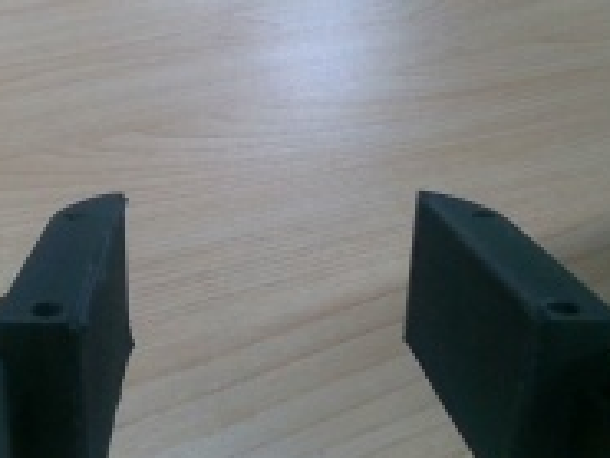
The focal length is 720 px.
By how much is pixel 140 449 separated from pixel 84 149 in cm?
12.3

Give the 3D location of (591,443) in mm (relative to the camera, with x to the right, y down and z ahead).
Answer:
(29, 22, 80)

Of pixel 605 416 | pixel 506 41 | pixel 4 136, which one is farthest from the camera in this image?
pixel 506 41

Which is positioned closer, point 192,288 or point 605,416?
point 605,416

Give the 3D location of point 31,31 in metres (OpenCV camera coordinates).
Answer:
(-0.125, -0.090, 0.310)

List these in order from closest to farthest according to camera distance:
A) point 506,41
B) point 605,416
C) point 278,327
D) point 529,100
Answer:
point 605,416 → point 278,327 → point 529,100 → point 506,41

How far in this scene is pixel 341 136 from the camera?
29.3 cm

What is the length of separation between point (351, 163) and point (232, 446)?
0.412 feet

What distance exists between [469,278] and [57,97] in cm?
23.6

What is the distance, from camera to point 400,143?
0.971ft

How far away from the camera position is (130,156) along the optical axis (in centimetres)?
26.8

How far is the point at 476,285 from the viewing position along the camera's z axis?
0.090 metres

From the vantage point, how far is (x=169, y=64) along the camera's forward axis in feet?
1.011

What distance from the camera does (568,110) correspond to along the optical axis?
0.325m

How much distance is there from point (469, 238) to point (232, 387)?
0.135 metres

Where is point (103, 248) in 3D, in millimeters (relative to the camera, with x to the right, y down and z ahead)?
(-25, 2, 86)

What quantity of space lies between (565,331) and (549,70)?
291 mm

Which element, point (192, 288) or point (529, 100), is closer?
point (192, 288)

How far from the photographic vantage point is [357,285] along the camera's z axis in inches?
9.66

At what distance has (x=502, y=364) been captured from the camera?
0.275 feet

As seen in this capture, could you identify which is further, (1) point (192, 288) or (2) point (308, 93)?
(2) point (308, 93)

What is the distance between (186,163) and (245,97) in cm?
4.7

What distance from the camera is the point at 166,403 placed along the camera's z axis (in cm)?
20.6
